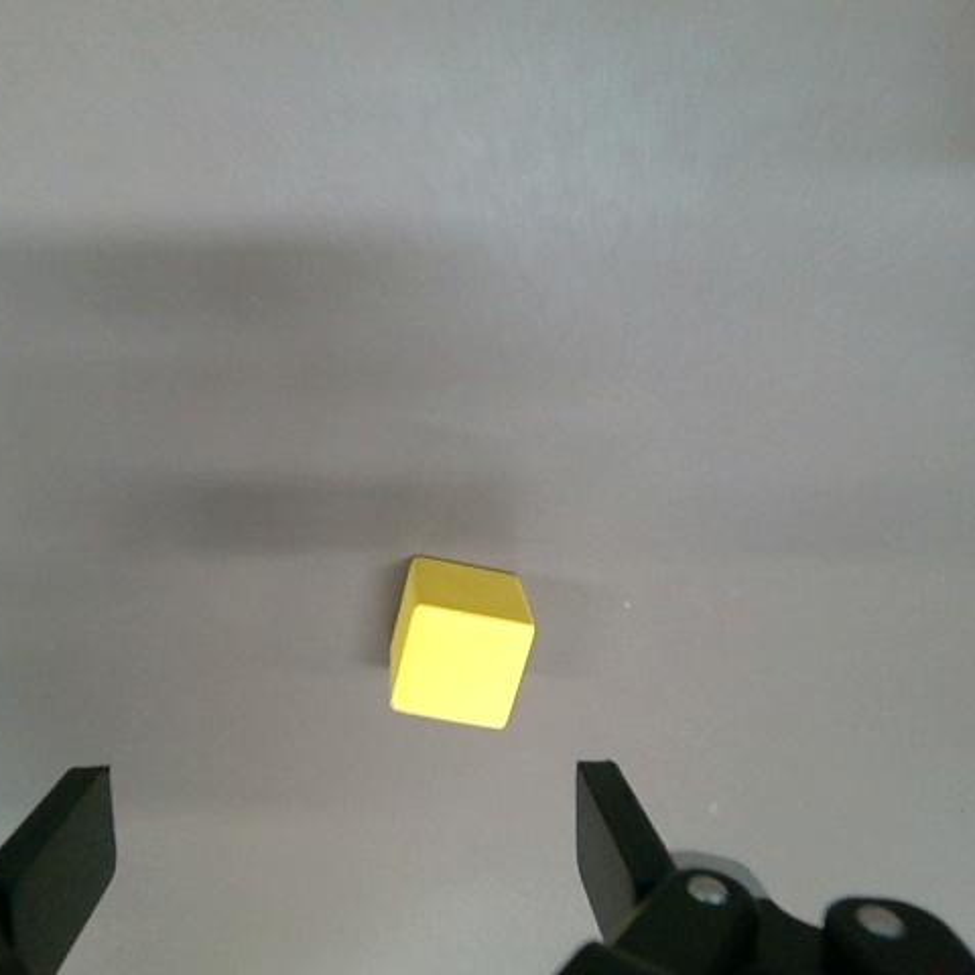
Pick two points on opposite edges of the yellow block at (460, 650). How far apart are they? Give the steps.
Physical size: about 6.6 cm
Edge pixels: (448, 719), (476, 567)
Size in the image = sqrt((476 - 448)^2 + (719 - 567)^2) = 155 px
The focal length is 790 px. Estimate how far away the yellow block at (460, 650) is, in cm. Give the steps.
Distance = focal length * physical size / size in the image = 790 * 6.6 / 155 = 33.6 cm
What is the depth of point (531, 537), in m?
0.35
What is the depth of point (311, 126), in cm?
29.3
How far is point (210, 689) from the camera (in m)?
0.38
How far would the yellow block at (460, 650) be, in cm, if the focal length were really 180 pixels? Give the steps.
Distance = focal length * physical size / size in the image = 180 * 6.6 / 155 = 7.7 cm
